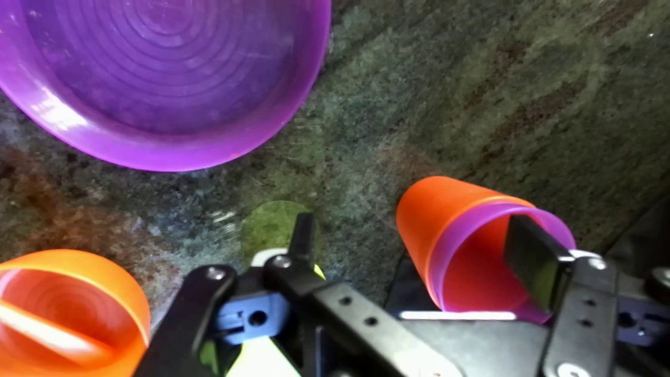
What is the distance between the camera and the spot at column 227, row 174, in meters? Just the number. 0.256
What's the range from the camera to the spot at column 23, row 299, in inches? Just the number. 9.7
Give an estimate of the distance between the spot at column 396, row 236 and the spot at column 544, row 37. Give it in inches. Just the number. 6.9
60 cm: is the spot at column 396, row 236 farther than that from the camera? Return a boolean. false
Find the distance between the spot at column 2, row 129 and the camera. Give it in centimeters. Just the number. 22.5
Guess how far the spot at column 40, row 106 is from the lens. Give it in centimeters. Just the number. 21.0
